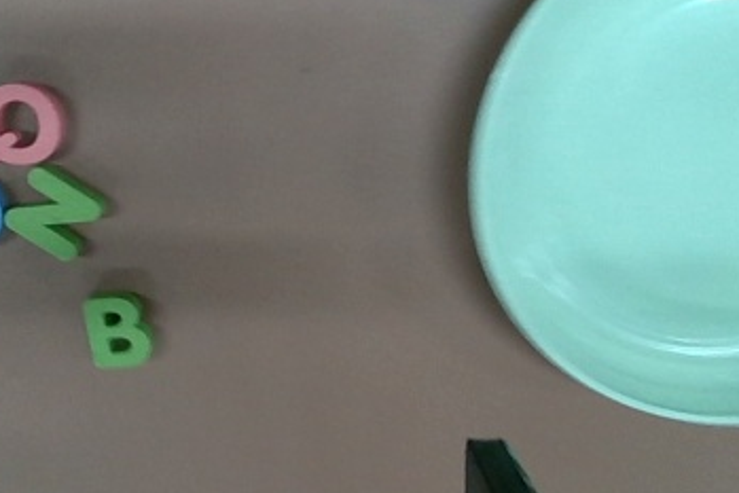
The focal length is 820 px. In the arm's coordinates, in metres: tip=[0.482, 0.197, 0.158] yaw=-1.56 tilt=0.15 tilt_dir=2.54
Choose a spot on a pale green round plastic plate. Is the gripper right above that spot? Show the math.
Pale green round plastic plate: pixel (712, 149)
Where the gripper would land: (282, 211)
Gap right in the picture: about 0.159 m
Gap up in the picture: about 0.026 m
Picture right, in the arm's axes = (cos(yaw), sin(yaw)) = (cos(-1.56), sin(-1.56)) = (0.011, -1.000)
Picture up, in the arm's axes = (-sin(yaw), cos(yaw)) = (1.000, 0.011)
Move = gap right * picture right + gap up * picture up = 0.159 * (0.011, -1.000) + 0.026 * (1.000, 0.011) = (0.028, -0.159) m
Target = tip + move = (0.482, 0.197) + (0.028, -0.159) = (0.510, 0.038) m
Distance to move = sqrt(0.028^2 + (-0.159)^2) = 0.161 m
Lined up (within 0.02 m)? 0.161 >= 0.02, so no
